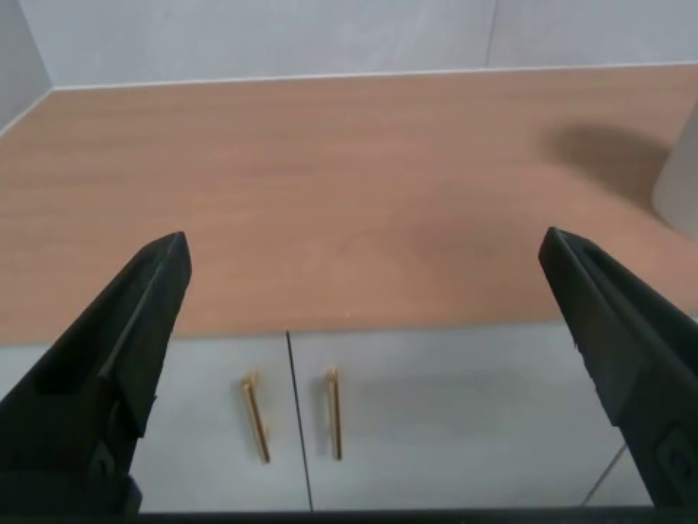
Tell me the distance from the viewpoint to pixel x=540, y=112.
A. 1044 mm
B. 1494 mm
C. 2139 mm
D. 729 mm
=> D
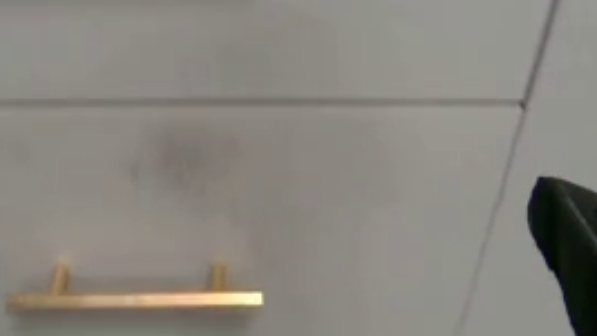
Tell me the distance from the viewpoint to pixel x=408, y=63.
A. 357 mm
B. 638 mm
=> A
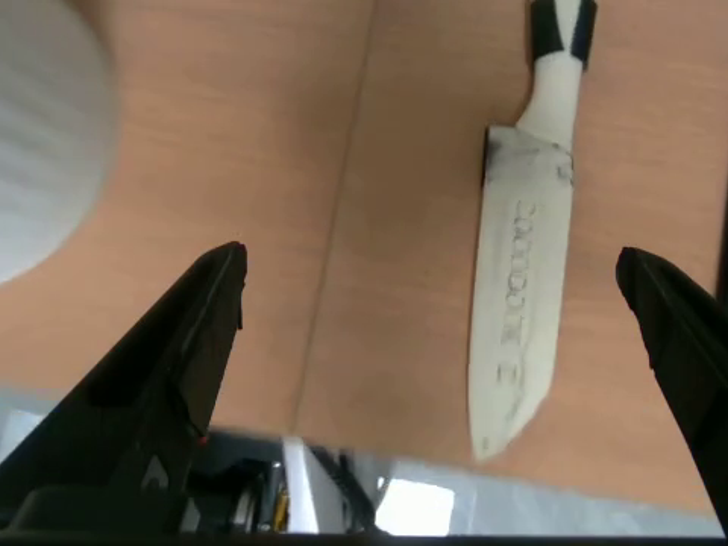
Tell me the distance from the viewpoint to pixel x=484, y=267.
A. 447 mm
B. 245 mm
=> B
